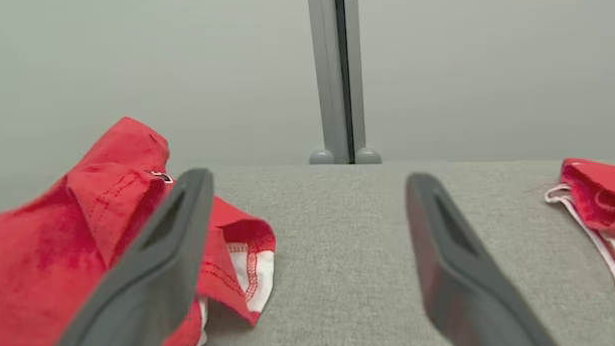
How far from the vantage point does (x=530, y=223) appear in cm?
33.5

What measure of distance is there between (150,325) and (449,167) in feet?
1.312

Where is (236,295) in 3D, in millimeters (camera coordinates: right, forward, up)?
(-39, 268, -66)

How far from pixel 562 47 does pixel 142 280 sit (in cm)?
67.3

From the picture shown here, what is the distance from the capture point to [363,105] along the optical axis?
715 millimetres

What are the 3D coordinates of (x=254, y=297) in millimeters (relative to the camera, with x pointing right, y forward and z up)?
(-32, 288, -72)

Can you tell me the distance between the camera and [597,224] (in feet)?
1.004

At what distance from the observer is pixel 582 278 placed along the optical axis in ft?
0.927

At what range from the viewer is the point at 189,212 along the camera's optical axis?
9.2cm

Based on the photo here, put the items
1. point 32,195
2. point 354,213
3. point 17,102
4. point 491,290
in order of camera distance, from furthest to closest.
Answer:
point 17,102 > point 32,195 > point 354,213 > point 491,290

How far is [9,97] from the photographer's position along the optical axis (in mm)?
822

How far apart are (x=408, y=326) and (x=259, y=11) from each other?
0.523m

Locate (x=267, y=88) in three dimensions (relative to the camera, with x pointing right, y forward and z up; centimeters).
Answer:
(-6.1, 72.4, 12.6)

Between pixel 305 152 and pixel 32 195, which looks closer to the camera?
pixel 32 195

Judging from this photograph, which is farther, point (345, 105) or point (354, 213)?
point (345, 105)

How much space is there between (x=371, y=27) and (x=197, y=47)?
25.4 centimetres

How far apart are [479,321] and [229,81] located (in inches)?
27.16

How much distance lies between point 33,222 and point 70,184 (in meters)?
0.025

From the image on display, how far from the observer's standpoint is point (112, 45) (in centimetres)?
74.0

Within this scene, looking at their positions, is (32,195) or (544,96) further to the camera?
(544,96)

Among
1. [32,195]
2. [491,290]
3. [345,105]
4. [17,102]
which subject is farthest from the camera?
[17,102]

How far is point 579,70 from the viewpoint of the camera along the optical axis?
631mm

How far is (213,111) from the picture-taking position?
760mm
